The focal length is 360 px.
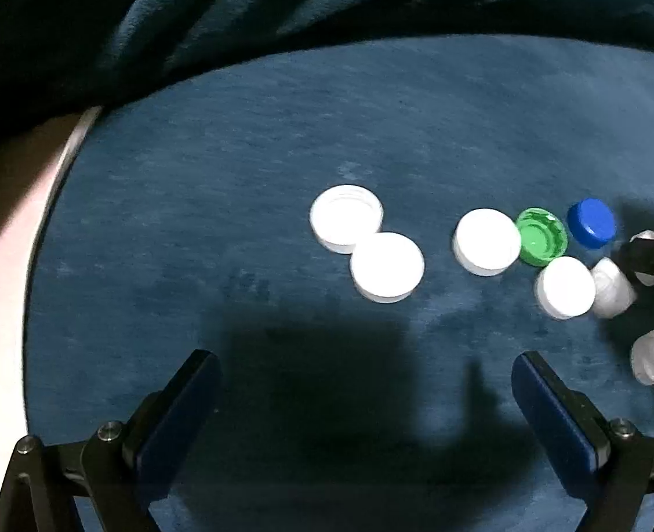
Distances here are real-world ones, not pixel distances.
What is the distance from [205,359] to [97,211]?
0.479 feet

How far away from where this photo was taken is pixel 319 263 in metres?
0.164

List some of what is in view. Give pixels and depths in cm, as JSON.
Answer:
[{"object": "blue velvet round table", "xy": [430, 146], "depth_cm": 18.7}]

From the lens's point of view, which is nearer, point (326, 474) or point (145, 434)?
point (145, 434)

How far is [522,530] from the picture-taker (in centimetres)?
10.9

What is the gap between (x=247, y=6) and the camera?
0.183 metres

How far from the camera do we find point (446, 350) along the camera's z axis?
0.145m

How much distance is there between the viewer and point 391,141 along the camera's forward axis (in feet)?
0.624

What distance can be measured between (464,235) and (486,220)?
1.4 cm

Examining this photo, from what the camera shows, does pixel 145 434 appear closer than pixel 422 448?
Yes

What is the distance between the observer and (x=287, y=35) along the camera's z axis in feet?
0.705

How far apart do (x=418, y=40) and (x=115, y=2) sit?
0.727ft

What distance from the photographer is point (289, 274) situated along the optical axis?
0.534 feet

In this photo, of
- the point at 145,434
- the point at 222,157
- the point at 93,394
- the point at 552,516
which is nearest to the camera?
the point at 145,434

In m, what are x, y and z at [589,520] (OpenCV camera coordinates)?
(0.044, 0.046, 0.037)

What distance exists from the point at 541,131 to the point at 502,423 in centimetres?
18.0

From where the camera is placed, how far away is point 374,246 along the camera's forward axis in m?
0.152

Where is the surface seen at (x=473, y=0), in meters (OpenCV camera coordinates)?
(0.103, -0.199, 0.195)
